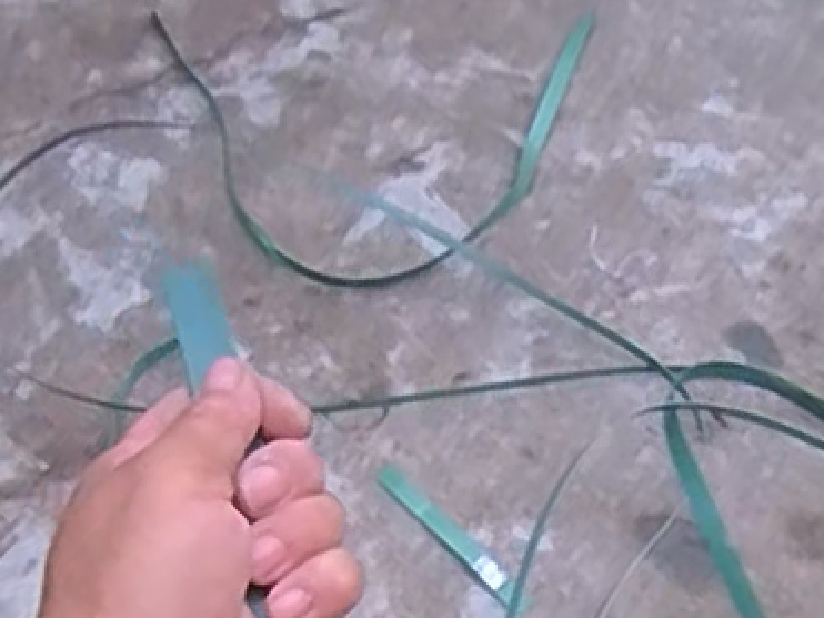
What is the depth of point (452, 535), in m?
0.921
